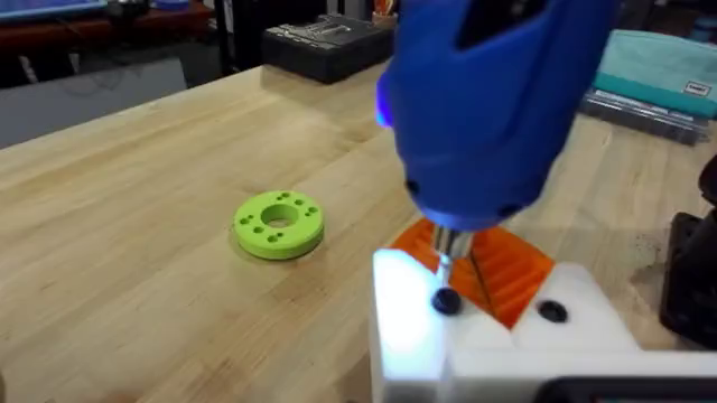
Distance from camera to the lime-green disc located at (278,224) minus distance to pixel (503,146): what is it in mm? A rough figure will do.

339

Distance from camera to pixel (398,168) minus distance to pixel (527,158): what is it in mm? A rough figure will do.

443

Distance from camera to pixel (258,159) minus distance to pixel (212,298): what is it in mm? A rough figure will do.

175

what depth is pixel (205,296) at
(Unit: mm) A rough figure will do.

350

